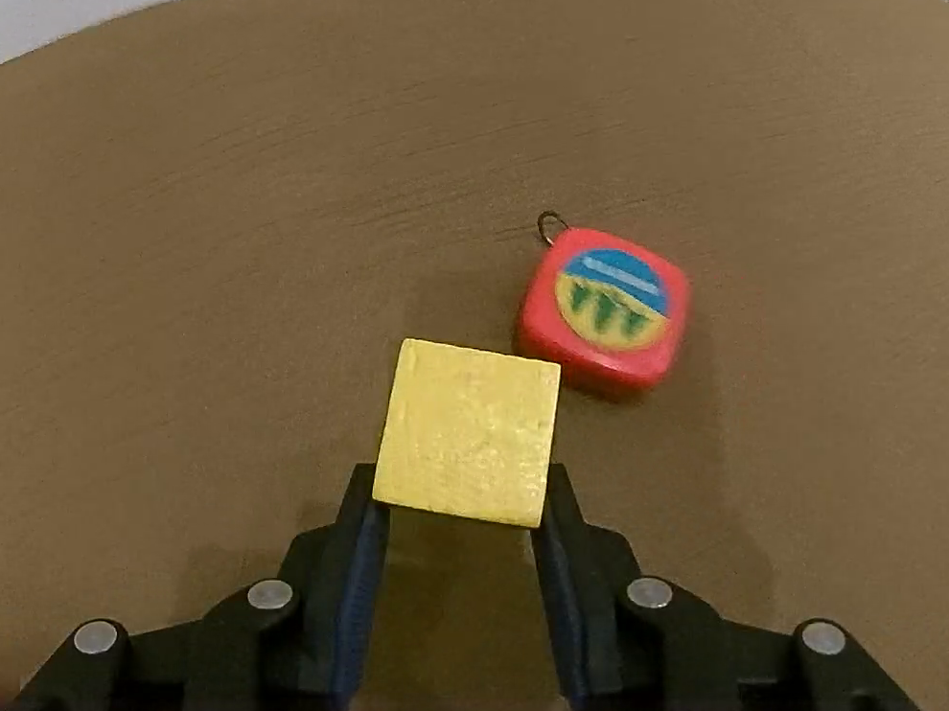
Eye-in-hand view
The physical width of the yellow block @ (473, 418) comes out to 29 millimetres.
